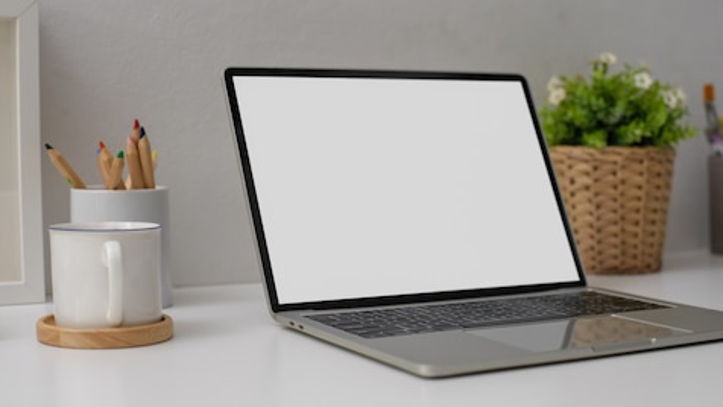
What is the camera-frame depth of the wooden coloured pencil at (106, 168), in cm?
103.5
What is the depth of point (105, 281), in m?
0.851
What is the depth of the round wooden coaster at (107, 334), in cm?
84.7
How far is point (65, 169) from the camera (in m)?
1.041
